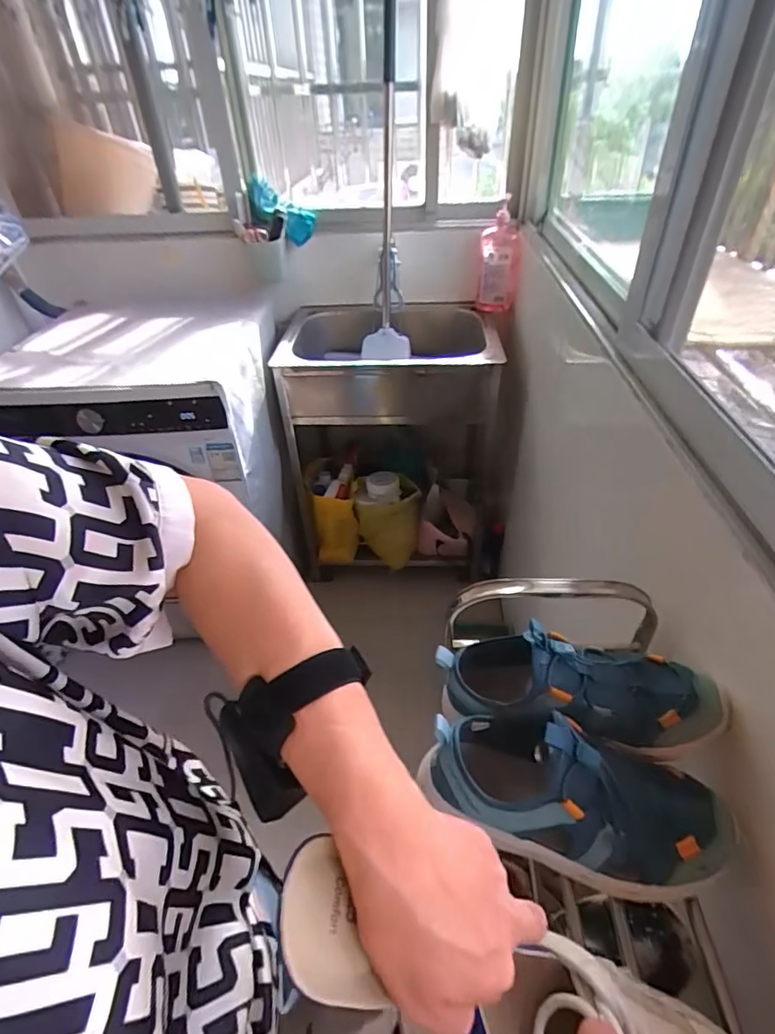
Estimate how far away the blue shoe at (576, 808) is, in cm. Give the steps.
Edges: (434, 724), (728, 862)
Actual span across the line of sight: about 26.7 cm
Apparent span = sqrt((728 - 434)^2 + (862 - 724)^2) = 325 px
Focal length: about 510 px
Distance = focal length * actual span / apparent span = 510 * 26.7 / 325 = 41.9 cm
